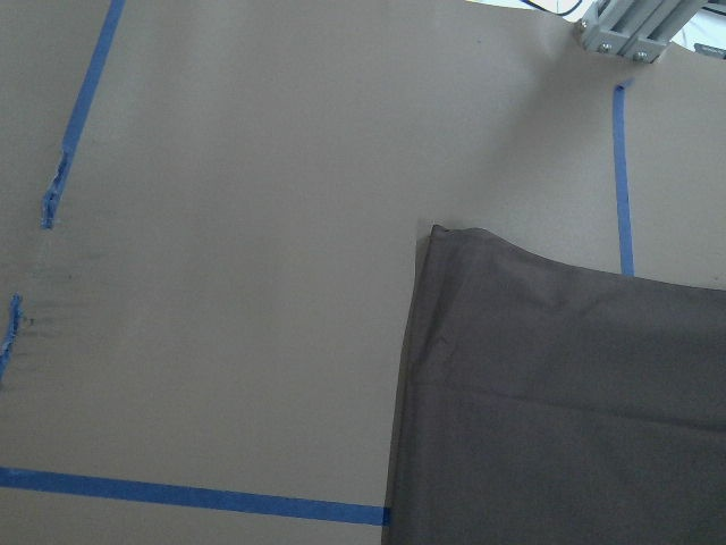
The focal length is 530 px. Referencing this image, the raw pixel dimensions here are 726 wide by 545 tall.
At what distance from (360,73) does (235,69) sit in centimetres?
9.4

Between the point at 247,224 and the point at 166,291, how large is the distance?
2.67 inches

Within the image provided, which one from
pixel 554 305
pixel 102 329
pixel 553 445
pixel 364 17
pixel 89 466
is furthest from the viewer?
pixel 364 17

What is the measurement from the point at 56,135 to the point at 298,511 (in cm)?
28.8

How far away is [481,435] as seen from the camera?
333 mm

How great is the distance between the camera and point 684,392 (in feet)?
1.20

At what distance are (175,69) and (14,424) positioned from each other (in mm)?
255

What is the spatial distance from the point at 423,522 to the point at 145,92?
339 millimetres

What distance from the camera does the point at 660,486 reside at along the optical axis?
341 millimetres

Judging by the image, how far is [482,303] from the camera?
1.190ft

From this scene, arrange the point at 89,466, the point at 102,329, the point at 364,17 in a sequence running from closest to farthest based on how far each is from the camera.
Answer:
the point at 89,466 → the point at 102,329 → the point at 364,17

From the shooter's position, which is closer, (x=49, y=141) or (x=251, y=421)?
(x=251, y=421)

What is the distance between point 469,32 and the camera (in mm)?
437

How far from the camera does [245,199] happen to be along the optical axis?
14.15 inches

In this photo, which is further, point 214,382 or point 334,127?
point 334,127

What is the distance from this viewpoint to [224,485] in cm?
30.1

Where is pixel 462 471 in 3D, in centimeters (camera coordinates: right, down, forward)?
(6.1, 12.0, 32.4)

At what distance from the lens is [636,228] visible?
1.322 feet

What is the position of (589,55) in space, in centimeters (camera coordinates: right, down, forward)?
(19.2, -18.7, 44.8)

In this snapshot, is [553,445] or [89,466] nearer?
[89,466]

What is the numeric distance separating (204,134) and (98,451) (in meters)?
0.21

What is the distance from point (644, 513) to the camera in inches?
13.15

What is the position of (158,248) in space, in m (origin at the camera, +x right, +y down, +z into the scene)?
(-0.132, -0.018, 0.339)
